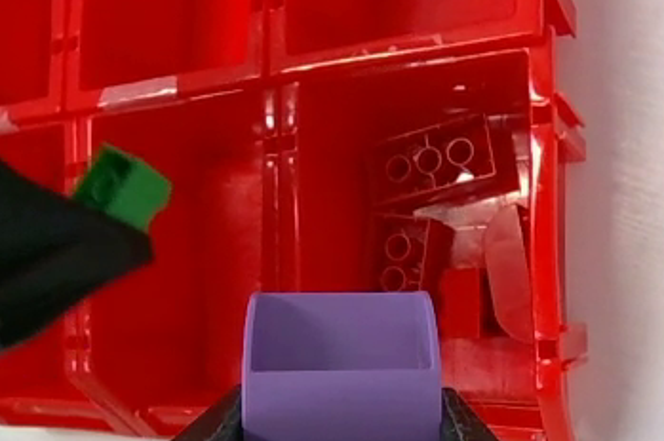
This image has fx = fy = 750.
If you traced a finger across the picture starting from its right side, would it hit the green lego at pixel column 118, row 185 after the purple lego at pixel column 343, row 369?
yes
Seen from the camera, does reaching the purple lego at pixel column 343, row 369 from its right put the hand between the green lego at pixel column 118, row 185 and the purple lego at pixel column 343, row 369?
no
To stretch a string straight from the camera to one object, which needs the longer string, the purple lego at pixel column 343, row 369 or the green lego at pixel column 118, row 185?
the green lego
